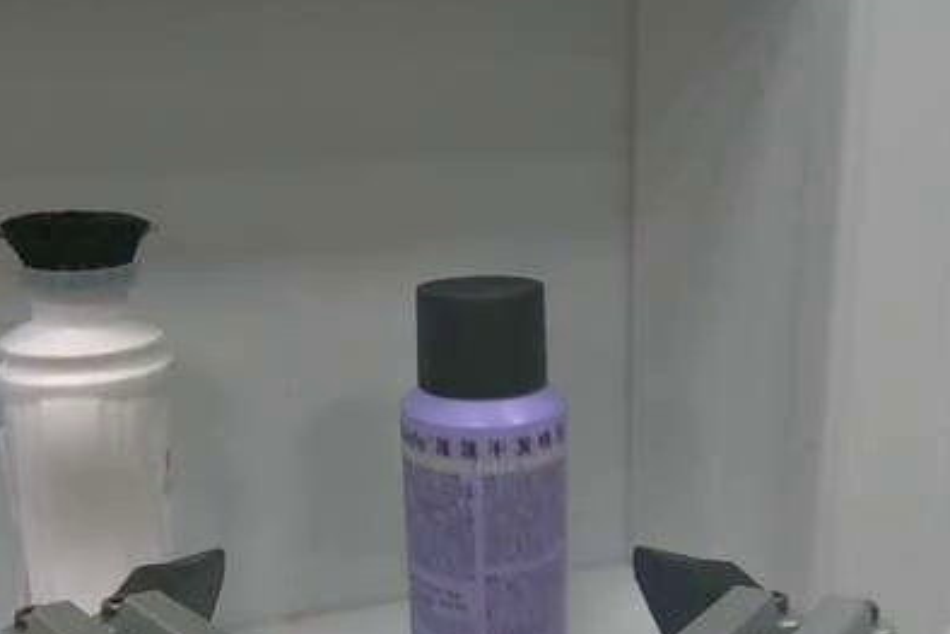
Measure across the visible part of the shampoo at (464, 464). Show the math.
Real span ~ 4.3 cm
Edge pixels: (403, 464), (565, 464)
Span in the image = 565 - 403 = 162 px
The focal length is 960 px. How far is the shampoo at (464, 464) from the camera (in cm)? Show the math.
Distance from the camera = focal length * real span / span in the image = 960 * 4.3 / 162 = 25.5 cm
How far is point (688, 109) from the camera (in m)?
0.281
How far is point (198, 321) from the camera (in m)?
0.302
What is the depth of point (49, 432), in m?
0.210
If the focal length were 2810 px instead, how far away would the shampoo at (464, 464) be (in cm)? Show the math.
Distance from the camera = focal length * real span / span in the image = 2810 * 4.3 / 162 = 74.6 cm
